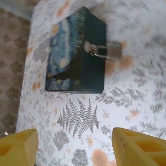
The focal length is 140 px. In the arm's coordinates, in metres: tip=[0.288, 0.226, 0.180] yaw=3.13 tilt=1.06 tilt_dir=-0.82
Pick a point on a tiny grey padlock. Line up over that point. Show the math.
Tiny grey padlock: pixel (114, 51)
Going straight down, the gripper lands at: (163, 123)
Error right in the picture ≈ -0.061 m
Error up in the picture ≈ 0.134 m
Picture right, in the arm's axes = (cos(yaw), sin(yaw)) = (cos(3.13), sin(3.13)) = (-1.000, 0.012)
Picture up, in the arm's axes = (-sin(yaw), cos(yaw)) = (-0.012, -1.000)
Move = error right × picture right + error up × picture up = -0.061 × (-1.000, 0.012) + 0.134 × (-0.012, -1.000) = (0.059, -0.135) m
New position = tip + move = (0.288, 0.226) + (0.059, -0.135) = (0.347, 0.091) m
Distance to move = √(0.059² + (-0.135)²) = 0.147 m
Lined up already (within 0.02 m)? 0.147 ≥ 0.02, so no
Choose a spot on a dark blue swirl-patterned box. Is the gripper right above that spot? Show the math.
Dark blue swirl-patterned box: pixel (76, 52)
Going straight down, the gripper lands at: (163, 123)
Error right in the picture ≈ -0.109 m
Error up in the picture ≈ 0.135 m
Picture right, in the arm's axes = (cos(yaw), sin(yaw)) = (cos(3.13), sin(3.13)) = (-1.000, 0.012)
Picture up, in the arm's axes = (-sin(yaw), cos(yaw)) = (-0.012, -1.000)
Move = error right × picture right + error up × picture up = -0.109 × (-1.000, 0.012) + 0.135 × (-0.012, -1.000) = (0.107, -0.136) m
New position = tip + move = (0.288, 0.226) + (0.107, -0.136) = (0.395, 0.090) m
Distance to move = √(0.107² + (-0.136)²) = 0.173 m
Lined up (within 0.02 m)? 0.173 ≥ 0.02, so no
